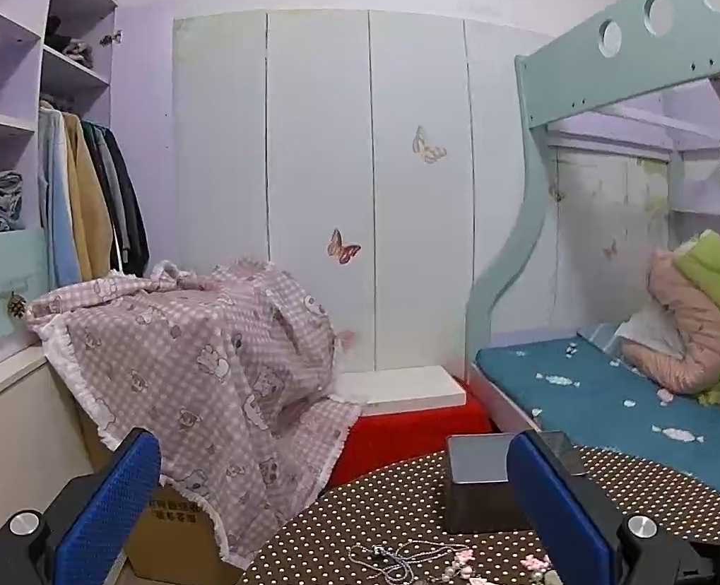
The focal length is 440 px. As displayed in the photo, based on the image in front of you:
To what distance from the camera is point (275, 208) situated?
157.8 cm

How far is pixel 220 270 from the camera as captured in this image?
4.429 feet

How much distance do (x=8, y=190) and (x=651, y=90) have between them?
1.706m

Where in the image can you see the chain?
(398, 559)

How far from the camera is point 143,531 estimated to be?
96.6 centimetres

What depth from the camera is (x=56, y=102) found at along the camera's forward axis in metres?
1.169

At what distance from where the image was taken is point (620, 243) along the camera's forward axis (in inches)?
69.45

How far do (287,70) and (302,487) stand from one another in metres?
1.444

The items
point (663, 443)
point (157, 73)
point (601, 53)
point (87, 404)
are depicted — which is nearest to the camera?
point (87, 404)

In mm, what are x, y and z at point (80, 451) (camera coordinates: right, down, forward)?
(-701, 397, 873)

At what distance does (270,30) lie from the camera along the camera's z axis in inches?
56.93

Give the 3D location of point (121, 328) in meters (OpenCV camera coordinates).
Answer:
(-0.525, 0.076, 0.852)

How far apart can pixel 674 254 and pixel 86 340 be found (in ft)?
6.127

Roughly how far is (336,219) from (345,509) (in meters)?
1.287

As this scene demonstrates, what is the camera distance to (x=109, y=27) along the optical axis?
49.49 inches

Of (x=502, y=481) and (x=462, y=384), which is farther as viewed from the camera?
(x=462, y=384)

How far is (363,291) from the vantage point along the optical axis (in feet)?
5.500

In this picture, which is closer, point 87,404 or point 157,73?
point 87,404
